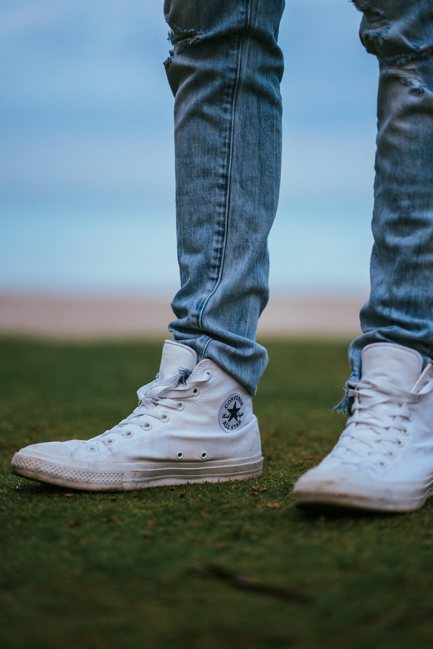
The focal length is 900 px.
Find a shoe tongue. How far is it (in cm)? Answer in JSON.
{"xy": [391, 364], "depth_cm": 102.4}
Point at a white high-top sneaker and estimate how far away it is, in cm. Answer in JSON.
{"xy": [161, 434], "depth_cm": 113.9}
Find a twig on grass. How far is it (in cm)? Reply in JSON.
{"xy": [248, 582], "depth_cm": 80.6}
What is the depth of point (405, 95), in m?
1.027
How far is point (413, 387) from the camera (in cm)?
102.9
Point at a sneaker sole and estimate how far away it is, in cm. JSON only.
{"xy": [132, 472], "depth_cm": 111.9}
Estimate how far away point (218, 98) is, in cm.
116.4
